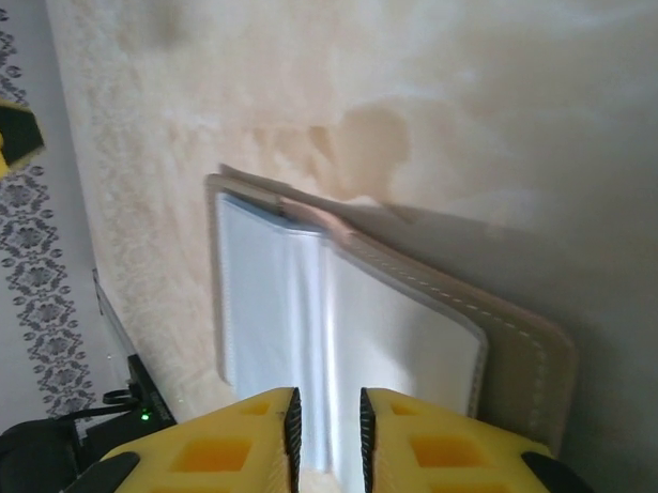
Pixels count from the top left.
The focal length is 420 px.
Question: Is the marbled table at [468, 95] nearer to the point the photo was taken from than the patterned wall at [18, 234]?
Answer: Yes.

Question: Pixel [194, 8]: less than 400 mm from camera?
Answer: Yes.

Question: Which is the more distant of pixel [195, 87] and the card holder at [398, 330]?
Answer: Pixel [195, 87].

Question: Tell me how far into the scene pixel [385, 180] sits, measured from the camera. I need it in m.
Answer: 0.107 m.

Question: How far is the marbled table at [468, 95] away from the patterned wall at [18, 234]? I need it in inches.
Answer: 25.4 in.

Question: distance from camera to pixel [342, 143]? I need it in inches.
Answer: 4.6 in.

